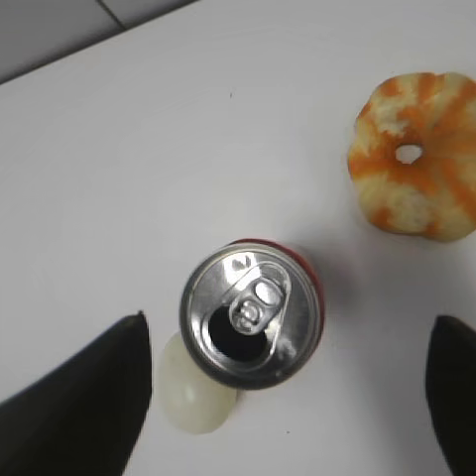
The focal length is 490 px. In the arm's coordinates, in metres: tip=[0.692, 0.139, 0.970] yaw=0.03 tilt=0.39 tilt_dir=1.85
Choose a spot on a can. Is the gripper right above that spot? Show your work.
Can: at (252, 301)
Spot straight below the gripper: (298, 307)
Gap right in the picture ≈ -0.018 m
Gap up in the picture ≈ 0.002 m
Picture right, in the arm's axes = (cos(yaw), sin(yaw)) = (cos(0.03), sin(0.03)) = (1.000, 0.030)
Picture up, in the arm's axes = (-sin(yaw), cos(yaw)) = (-0.030, 1.000)
Move = gap right * picture right + gap up * picture up = -0.018 * (1.000, 0.030) + 0.002 * (-0.030, 1.000) = (-0.018, 0.001) m
Goal = tip + move = (0.692, 0.139) + (-0.018, 0.001) = (0.674, 0.140) m
Distance to move = sqrt((-0.018)^2 + 0.001^2) = 0.018 m
Lined up (within 0.02 m)? 0.018 < 0.02, so yes
